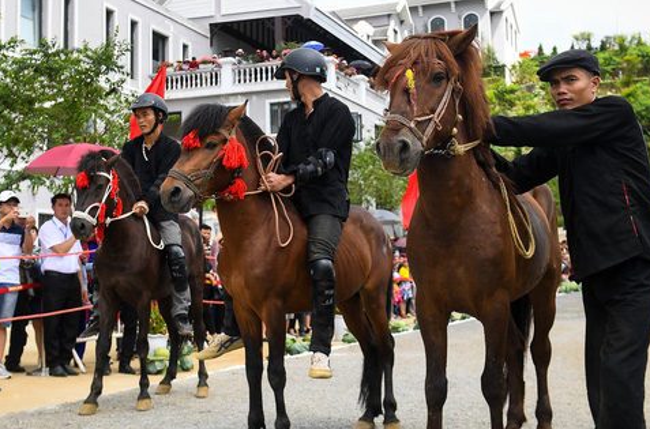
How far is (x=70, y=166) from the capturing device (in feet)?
33.2

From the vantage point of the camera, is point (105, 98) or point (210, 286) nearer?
point (210, 286)

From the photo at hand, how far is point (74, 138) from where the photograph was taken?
15.2 m

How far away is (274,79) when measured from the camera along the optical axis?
28.0 metres

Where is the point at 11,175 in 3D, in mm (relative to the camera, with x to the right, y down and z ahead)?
(-6898, -867, 15247)

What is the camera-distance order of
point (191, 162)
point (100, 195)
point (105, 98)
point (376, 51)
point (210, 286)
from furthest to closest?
point (376, 51)
point (105, 98)
point (210, 286)
point (100, 195)
point (191, 162)

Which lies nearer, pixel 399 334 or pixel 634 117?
pixel 634 117

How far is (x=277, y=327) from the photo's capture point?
5.00 metres

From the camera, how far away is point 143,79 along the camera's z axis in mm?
28068

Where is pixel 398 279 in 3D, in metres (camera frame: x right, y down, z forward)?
(1.88, 1.67, 17.18)

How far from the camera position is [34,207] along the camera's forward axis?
22.0m

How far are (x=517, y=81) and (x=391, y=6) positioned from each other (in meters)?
25.2

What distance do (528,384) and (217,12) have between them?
89.8 ft

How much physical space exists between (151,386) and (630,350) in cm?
618

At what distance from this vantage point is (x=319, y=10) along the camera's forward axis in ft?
103

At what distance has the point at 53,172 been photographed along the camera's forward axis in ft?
37.7

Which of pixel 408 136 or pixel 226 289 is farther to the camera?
pixel 226 289

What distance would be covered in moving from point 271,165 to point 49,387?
494 cm

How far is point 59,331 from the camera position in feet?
32.4

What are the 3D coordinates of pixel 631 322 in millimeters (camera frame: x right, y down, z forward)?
(1696, 595, 3676)

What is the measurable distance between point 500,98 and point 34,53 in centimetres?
4329

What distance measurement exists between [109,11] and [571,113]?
25747mm

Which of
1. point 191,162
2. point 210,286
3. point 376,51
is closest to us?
point 191,162
